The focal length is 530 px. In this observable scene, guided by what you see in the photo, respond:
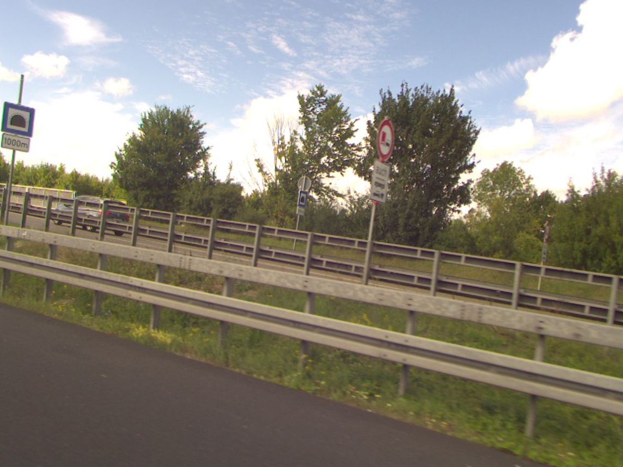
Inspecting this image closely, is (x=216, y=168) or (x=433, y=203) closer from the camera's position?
(x=433, y=203)

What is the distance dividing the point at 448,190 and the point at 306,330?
69.9ft

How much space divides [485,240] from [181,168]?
847 inches

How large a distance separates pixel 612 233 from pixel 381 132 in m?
17.7

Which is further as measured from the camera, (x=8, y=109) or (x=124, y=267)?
(x=8, y=109)

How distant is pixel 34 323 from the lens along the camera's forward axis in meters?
7.09

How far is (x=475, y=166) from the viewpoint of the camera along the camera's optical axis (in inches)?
1063

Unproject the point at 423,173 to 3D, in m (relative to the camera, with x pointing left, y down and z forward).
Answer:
(-5.56, -2.85, 26.35)

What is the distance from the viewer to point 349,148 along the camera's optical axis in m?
28.8

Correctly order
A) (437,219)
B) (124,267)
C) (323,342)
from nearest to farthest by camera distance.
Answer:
(323,342) → (124,267) → (437,219)

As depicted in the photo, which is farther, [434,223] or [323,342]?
[434,223]

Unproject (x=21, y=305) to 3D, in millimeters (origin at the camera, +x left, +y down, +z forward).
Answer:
(4842, 1167, 8642)

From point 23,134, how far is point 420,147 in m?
17.1

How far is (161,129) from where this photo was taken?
37.4 meters

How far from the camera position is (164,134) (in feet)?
122

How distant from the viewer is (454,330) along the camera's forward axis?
27.7 ft

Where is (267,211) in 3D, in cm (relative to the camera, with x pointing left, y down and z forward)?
(268, -129, 3225)

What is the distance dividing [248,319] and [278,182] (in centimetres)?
2610

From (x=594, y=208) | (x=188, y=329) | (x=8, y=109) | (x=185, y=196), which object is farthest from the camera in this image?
(x=185, y=196)

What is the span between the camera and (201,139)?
1473 inches

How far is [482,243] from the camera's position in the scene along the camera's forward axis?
23.8 metres

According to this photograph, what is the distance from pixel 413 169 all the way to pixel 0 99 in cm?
1765

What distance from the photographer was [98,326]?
7.71m
